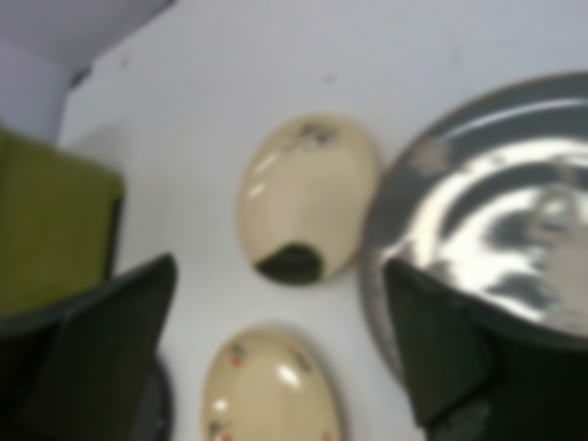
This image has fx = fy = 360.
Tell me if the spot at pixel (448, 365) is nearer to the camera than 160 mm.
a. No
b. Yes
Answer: b
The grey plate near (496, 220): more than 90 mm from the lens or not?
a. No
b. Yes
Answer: b
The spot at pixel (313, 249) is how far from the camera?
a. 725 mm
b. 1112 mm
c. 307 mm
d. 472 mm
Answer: c
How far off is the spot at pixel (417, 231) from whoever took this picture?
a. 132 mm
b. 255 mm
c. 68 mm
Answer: b
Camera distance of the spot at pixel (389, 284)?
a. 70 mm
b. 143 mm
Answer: b
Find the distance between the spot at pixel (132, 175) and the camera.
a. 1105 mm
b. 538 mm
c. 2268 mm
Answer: b
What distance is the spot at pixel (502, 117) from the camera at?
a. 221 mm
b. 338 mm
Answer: a
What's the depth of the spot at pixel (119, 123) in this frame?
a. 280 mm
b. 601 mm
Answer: b
